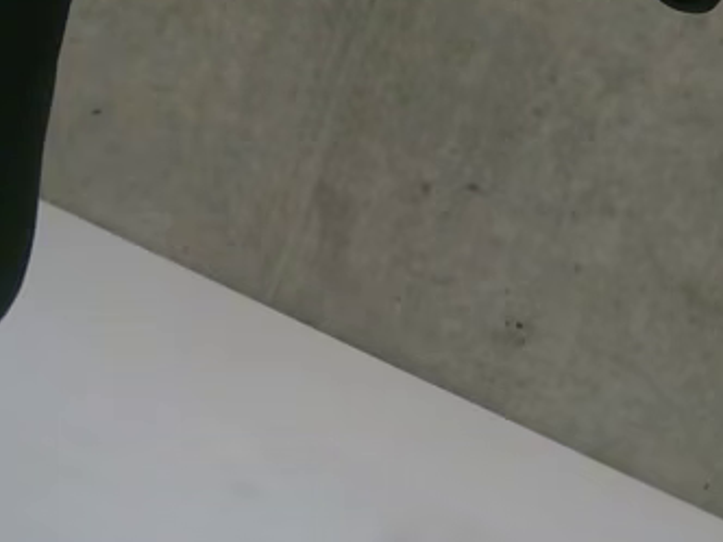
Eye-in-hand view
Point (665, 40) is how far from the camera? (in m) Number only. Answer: 0.61
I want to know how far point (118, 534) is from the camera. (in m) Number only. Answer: 0.45
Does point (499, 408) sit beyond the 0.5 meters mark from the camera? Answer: yes
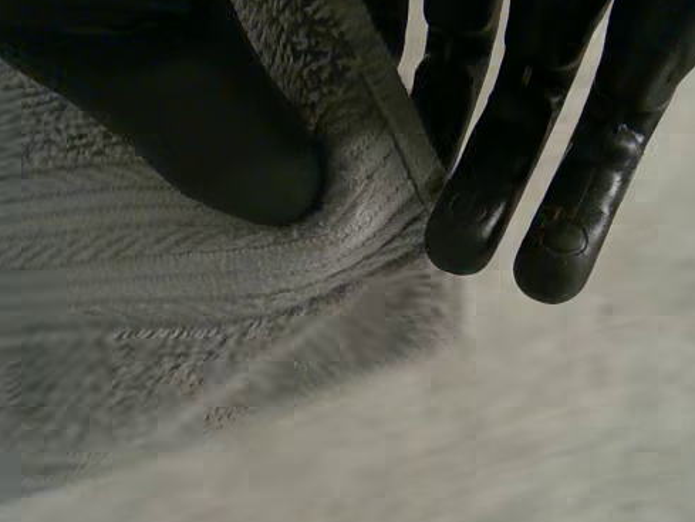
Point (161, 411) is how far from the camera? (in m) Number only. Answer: 0.48
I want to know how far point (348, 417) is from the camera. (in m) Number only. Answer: 0.47
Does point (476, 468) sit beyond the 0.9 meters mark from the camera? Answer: no
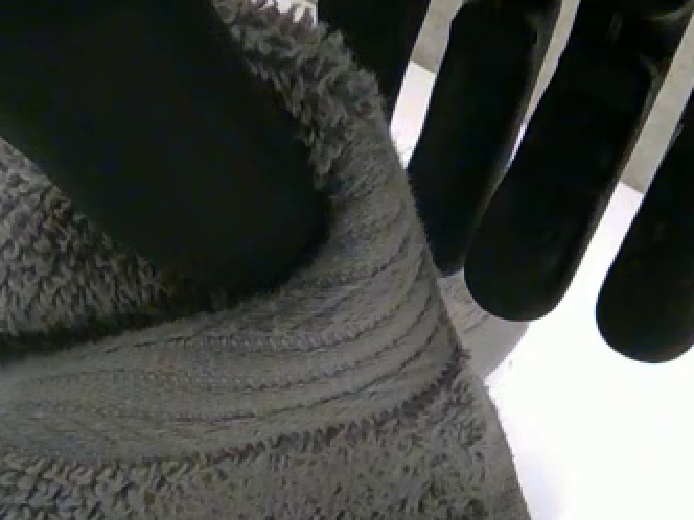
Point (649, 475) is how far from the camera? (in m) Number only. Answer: 0.33
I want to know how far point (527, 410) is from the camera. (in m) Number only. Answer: 0.34
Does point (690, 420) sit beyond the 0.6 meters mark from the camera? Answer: no
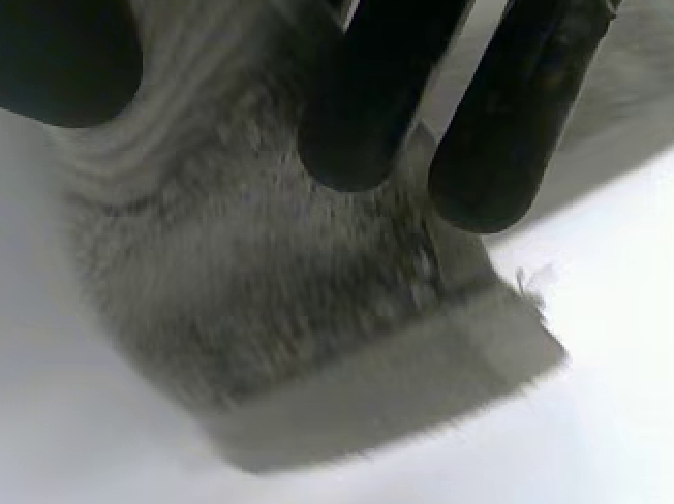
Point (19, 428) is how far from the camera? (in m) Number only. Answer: 0.25
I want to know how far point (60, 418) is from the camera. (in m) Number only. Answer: 0.25
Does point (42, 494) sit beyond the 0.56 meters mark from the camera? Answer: no
